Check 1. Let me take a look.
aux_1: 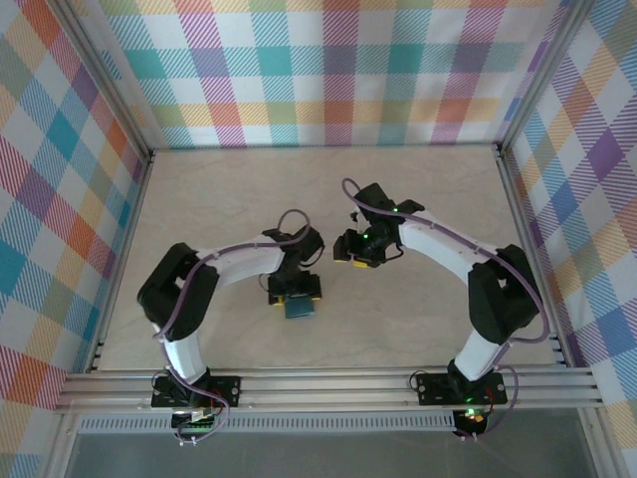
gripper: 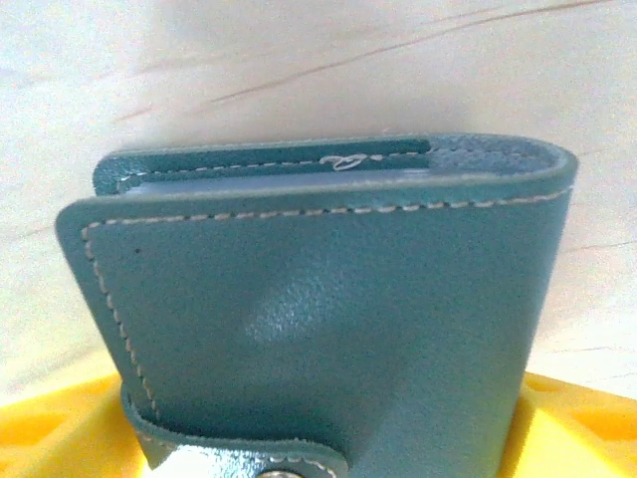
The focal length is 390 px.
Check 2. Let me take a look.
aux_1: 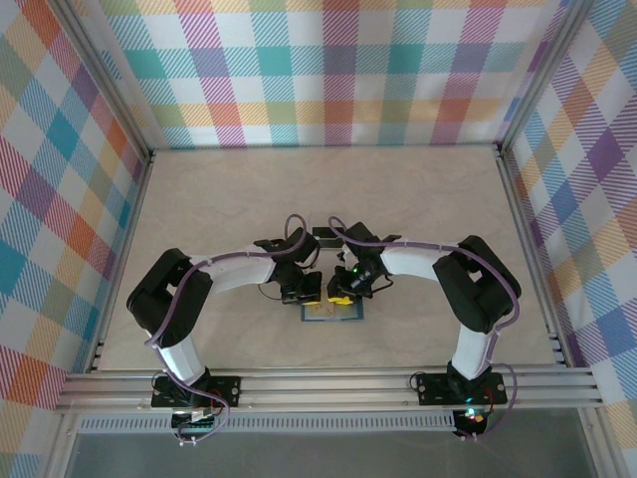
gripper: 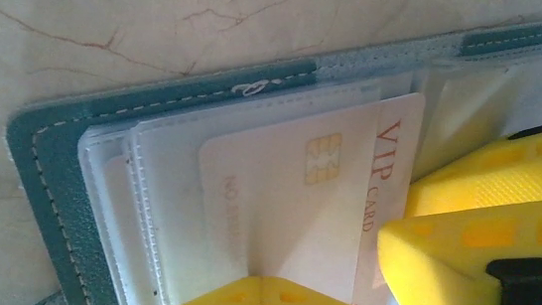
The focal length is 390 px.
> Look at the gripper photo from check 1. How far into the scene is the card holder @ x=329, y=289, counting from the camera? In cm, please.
5.6 centimetres
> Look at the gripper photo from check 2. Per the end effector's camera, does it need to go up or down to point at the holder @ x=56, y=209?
up
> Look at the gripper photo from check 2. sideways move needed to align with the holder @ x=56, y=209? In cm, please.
left: 3.9 centimetres
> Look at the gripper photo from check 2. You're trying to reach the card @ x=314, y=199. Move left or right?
right
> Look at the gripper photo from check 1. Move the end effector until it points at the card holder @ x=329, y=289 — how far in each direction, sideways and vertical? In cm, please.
right: 0.2 centimetres / up: 4.2 centimetres
